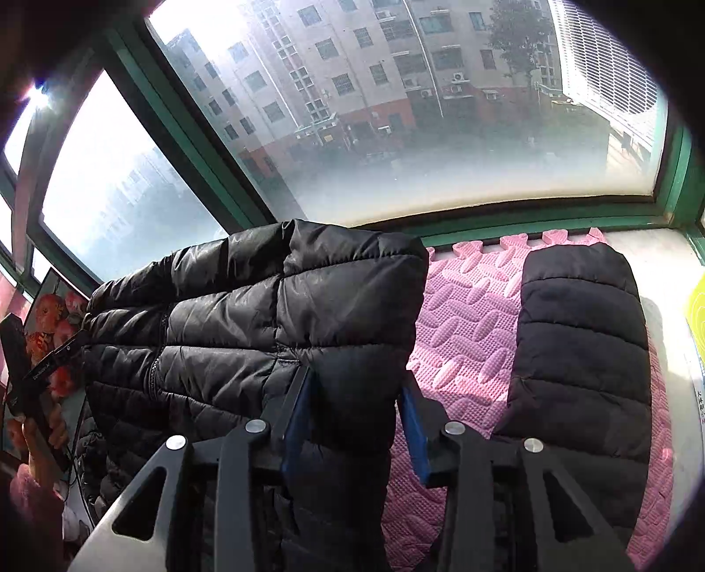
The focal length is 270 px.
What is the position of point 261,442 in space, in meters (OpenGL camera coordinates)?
(-0.028, -0.042, -0.068)

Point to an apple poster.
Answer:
(57,317)

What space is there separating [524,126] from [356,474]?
29.1cm

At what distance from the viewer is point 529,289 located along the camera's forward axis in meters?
0.166

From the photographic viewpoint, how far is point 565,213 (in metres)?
0.232

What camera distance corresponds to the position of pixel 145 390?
152 mm

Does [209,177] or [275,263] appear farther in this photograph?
[209,177]

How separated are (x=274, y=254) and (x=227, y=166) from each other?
16.4 cm

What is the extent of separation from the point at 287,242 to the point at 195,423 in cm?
12.7

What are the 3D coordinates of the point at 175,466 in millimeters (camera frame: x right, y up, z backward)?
(-49, -45, -51)

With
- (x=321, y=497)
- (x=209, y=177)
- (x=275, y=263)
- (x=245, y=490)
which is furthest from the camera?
(x=209, y=177)

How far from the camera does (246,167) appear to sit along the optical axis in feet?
0.776

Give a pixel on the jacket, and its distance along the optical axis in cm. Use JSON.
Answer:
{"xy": [265, 317], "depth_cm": 13.1}

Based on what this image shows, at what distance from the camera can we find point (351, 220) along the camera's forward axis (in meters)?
0.291

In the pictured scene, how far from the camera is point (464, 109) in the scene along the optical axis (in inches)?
6.97

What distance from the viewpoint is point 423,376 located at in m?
0.202

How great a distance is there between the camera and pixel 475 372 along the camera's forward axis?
0.184 metres

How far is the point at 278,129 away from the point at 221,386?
21.7cm

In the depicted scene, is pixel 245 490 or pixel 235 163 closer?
pixel 245 490
